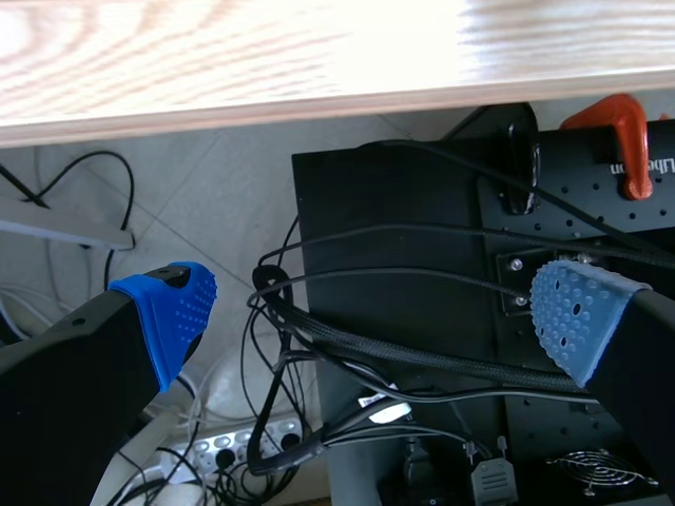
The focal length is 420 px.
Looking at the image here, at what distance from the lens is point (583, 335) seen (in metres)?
0.091

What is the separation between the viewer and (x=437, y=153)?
340 millimetres

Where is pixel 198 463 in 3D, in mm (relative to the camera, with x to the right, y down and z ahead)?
(-293, 418, 850)

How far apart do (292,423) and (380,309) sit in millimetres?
577

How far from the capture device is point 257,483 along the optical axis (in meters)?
0.869

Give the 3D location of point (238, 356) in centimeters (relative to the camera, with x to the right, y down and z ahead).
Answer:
(-21.7, 20.4, 88.5)

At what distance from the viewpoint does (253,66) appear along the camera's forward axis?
128mm

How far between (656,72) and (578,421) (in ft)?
1.091

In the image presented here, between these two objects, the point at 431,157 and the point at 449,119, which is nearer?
the point at 431,157

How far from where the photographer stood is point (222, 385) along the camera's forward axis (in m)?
0.881

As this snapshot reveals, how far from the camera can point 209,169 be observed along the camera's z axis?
89.4 centimetres

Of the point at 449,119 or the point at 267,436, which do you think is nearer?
the point at 267,436

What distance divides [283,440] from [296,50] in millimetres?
846

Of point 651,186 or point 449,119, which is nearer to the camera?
point 651,186

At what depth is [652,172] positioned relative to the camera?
38.2 centimetres

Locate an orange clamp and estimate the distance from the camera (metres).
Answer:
(621, 131), 0.372 metres

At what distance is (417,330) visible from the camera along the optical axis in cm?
37.0

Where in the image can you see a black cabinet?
(422, 265)

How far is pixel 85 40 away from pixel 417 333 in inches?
12.40
